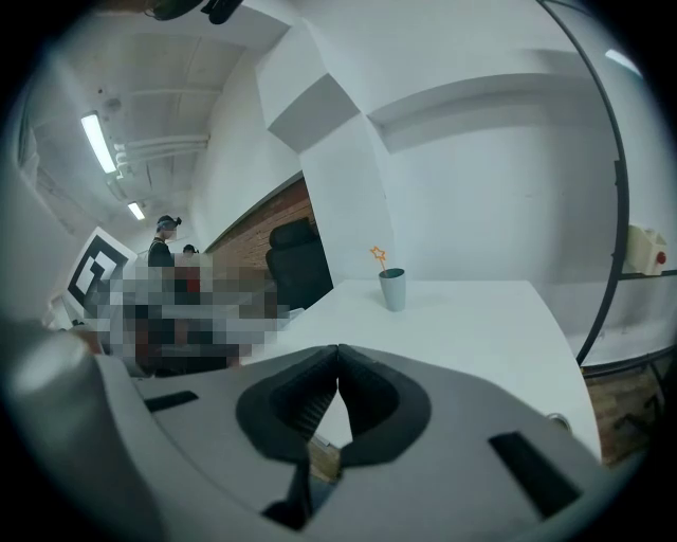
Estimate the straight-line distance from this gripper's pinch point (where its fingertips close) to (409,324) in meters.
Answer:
0.367

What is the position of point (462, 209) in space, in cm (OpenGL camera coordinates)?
(52.5, 25.5, -55.5)

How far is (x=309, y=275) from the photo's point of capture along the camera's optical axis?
102.8 cm

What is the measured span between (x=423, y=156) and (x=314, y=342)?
839 millimetres

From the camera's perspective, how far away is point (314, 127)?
0.566 metres

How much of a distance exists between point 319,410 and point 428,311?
442 millimetres

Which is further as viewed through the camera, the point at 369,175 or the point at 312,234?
the point at 312,234

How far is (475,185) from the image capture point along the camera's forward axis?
488 millimetres

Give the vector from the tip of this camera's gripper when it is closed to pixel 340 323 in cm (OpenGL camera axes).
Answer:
(1.0, -12.0, -38.6)

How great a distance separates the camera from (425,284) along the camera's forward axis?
1.864 feet

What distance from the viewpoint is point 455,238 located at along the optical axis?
61.7 centimetres

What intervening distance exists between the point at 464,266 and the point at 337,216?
25.36 inches

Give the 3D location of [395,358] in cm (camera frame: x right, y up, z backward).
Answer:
(3.1, -4.9, -7.9)

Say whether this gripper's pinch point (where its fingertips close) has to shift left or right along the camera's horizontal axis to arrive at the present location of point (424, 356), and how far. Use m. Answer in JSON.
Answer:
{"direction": "right", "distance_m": 0.190}

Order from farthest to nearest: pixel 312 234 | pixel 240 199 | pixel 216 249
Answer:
pixel 216 249, pixel 240 199, pixel 312 234

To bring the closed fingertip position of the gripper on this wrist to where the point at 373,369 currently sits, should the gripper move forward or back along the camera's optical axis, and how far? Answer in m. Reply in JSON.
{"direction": "back", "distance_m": 0.038}

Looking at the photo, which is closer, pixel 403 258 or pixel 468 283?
pixel 468 283

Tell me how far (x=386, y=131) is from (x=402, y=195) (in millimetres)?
320

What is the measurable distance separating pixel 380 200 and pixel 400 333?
1.596ft

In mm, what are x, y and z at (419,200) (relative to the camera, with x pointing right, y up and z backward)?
(367, 313, -651)

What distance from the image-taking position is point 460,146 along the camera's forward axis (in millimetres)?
458

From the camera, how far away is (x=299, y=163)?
81.8 cm

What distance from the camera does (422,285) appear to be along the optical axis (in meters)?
0.570

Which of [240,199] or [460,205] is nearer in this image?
[460,205]

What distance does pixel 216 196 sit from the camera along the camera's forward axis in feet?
5.760

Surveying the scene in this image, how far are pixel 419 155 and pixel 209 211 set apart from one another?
296.7cm

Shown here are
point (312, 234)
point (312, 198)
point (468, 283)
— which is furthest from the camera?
point (312, 234)
